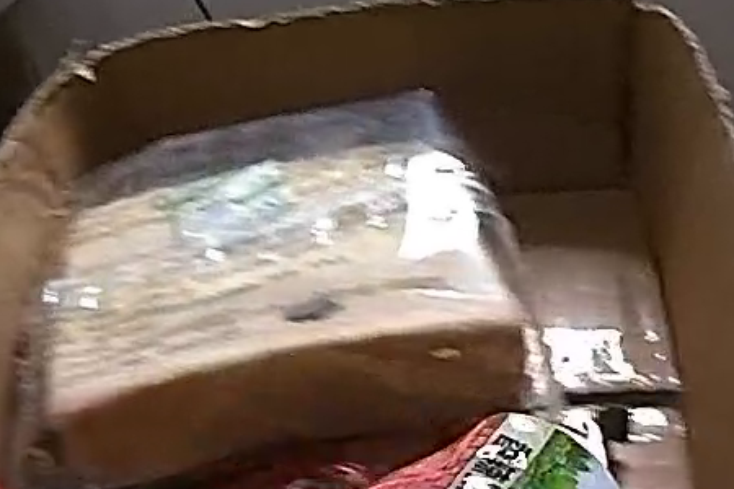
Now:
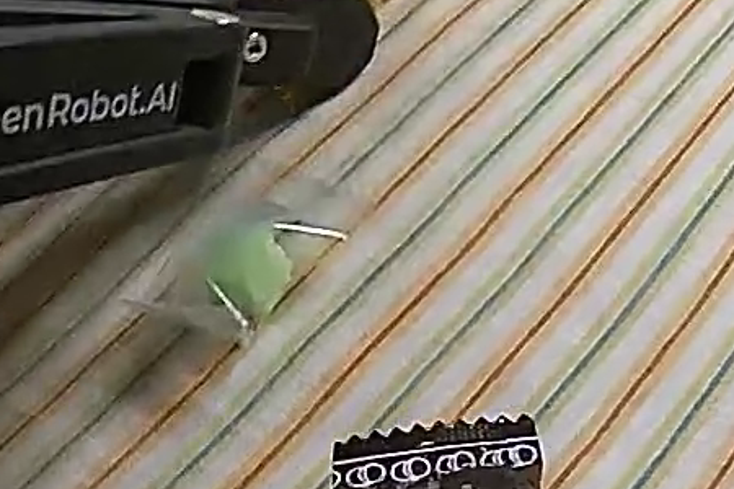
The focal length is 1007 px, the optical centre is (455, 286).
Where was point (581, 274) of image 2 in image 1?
out of view
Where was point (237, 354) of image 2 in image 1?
out of view
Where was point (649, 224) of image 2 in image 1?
out of view
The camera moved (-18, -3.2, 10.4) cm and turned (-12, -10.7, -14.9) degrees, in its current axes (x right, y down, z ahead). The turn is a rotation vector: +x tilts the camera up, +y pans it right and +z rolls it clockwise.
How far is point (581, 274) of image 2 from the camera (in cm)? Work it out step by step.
Same point in image 1: out of view, so can't triangulate
Depth ≈ 16.8 cm
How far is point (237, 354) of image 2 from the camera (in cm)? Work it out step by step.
Same point in image 1: out of view, so can't triangulate
Depth ≈ 16.4 cm
